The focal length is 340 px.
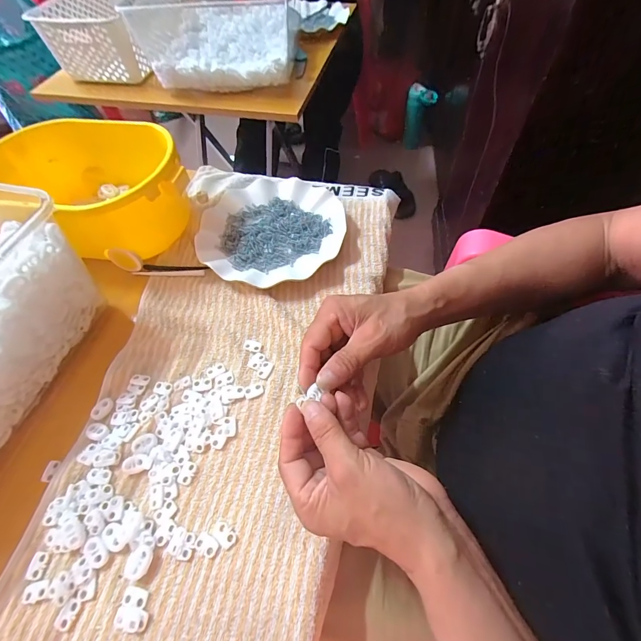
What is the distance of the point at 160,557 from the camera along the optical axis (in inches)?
10.69

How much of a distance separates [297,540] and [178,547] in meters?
0.094

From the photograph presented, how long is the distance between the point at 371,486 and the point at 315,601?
11.5 centimetres

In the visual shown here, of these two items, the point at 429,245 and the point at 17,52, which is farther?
the point at 429,245

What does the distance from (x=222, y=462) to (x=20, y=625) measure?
0.573ft

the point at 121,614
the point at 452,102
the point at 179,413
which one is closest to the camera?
the point at 121,614

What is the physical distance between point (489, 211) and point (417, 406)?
0.390 meters

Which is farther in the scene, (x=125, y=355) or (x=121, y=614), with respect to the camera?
(x=125, y=355)

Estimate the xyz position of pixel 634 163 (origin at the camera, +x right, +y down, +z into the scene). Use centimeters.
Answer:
(44.2, -22.0, 48.0)

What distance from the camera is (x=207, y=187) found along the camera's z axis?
505mm

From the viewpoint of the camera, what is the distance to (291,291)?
1.275ft

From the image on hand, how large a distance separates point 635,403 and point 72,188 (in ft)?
2.275

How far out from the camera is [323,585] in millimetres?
259

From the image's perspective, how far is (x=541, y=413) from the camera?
0.269 metres

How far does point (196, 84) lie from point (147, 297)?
51.0 centimetres

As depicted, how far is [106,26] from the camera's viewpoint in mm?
622

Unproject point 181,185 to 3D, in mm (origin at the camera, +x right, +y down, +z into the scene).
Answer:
(-158, -153, 388)

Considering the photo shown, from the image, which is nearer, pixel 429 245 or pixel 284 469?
pixel 284 469

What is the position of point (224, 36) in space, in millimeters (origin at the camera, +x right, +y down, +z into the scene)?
(-200, -594, 715)

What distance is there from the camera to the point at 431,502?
0.217m

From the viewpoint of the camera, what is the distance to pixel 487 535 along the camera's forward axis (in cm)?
26.5

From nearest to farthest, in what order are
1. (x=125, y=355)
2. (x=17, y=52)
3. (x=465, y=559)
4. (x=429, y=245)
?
(x=465, y=559)
(x=125, y=355)
(x=17, y=52)
(x=429, y=245)

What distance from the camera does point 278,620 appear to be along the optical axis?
24.5cm
